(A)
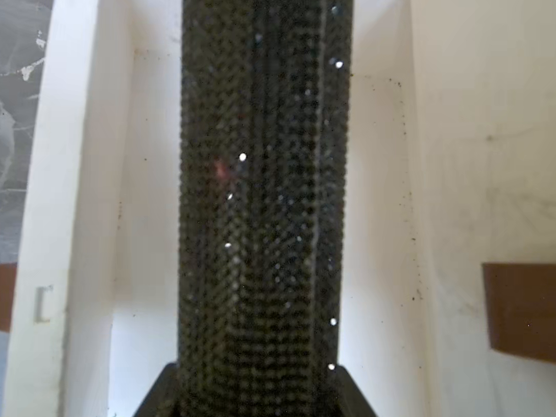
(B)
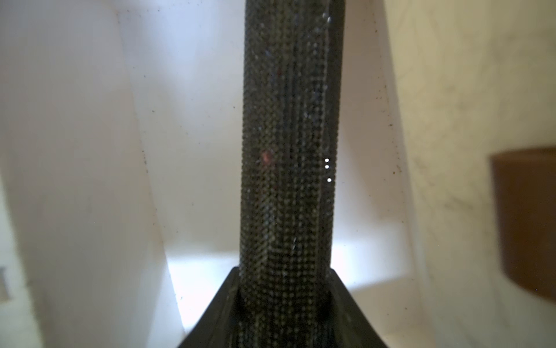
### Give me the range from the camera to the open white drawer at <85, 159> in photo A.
That's 0.103 m.

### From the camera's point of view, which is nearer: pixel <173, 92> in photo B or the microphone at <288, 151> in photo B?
The microphone at <288, 151> in photo B, by the look of it.

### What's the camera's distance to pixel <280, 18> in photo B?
Its depth is about 0.058 m.

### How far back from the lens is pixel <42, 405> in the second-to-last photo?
Looks like 0.088 m.

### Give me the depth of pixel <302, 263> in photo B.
Maybe 0.061 m.

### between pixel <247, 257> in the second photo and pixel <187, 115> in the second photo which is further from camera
It would be pixel <187, 115> in the second photo.

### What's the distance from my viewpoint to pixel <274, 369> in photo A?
Maybe 0.066 m.

